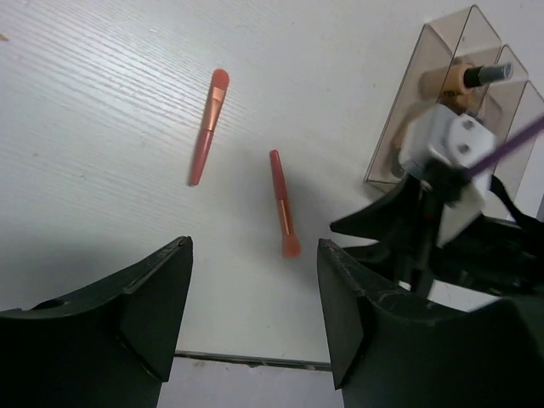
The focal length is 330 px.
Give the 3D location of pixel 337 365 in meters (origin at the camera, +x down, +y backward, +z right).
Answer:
(0.050, -0.105, 0.023)

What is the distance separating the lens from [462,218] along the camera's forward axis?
209mm

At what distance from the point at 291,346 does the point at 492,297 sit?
0.453 metres

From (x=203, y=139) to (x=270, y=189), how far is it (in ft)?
0.290

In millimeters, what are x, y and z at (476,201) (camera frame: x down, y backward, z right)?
(-3, -191, 122)

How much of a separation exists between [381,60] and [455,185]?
26.6 centimetres

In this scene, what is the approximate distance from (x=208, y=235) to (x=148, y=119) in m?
0.118

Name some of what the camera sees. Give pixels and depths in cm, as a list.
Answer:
- dark cap (475, 76): 37.9 cm

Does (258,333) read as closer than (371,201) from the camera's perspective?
Yes

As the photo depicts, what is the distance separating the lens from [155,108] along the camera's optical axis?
279 millimetres

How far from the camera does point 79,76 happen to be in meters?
0.249

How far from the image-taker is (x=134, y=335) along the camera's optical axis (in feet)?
0.284

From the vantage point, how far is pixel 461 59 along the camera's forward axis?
1.499ft

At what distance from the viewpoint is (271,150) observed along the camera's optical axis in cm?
33.9

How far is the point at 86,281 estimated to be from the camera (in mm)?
273

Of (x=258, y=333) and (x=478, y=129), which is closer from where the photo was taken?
(x=478, y=129)

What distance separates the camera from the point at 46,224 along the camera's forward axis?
0.831 feet

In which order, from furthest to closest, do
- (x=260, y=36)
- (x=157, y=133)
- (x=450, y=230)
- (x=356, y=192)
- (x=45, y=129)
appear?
1. (x=356, y=192)
2. (x=260, y=36)
3. (x=157, y=133)
4. (x=45, y=129)
5. (x=450, y=230)
